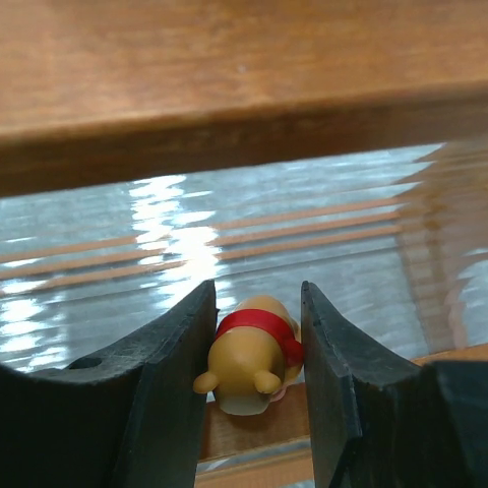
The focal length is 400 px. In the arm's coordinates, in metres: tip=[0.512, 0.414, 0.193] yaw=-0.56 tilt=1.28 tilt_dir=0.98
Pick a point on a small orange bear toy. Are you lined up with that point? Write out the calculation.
Small orange bear toy: pixel (256, 351)
Spot straight below the gripper: (257, 291)
Gap right in the image ≈ -0.001 m
Gap up in the image ≈ -0.027 m
Image right, in the arm's axes = (cos(yaw), sin(yaw)) = (cos(-0.56), sin(-0.56)) = (0.847, -0.531)
Image up, in the arm's axes = (-sin(yaw), cos(yaw)) = (0.531, 0.847)
Move = gap right × image right + gap up × image up = -0.001 × (0.847, -0.531) + (-0.027) × (0.531, 0.847) = (-0.015, -0.022) m
Target = tip + move = (0.512, 0.414) + (-0.015, -0.022) = (0.497, 0.392) m
Distance to move = √((-0.015)² + (-0.022)²) = 0.027 m
Lined up (within 0.02 m)? 0.027 ≥ 0.02, so no
